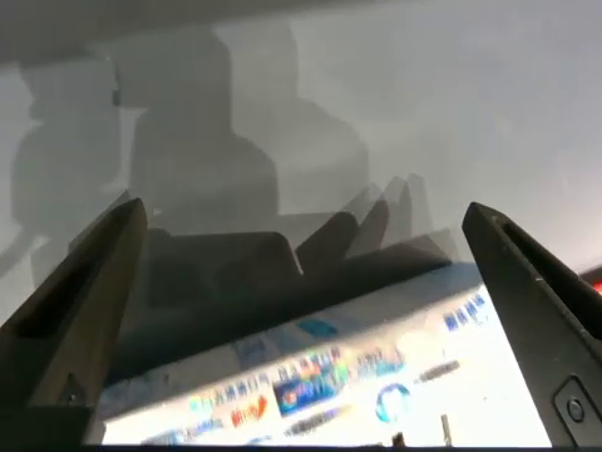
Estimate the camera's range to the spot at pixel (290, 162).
16 centimeters
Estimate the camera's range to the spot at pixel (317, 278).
16 centimeters
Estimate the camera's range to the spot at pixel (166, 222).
15 centimeters
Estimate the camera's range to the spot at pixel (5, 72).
14 centimeters
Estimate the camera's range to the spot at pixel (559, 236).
19 centimeters
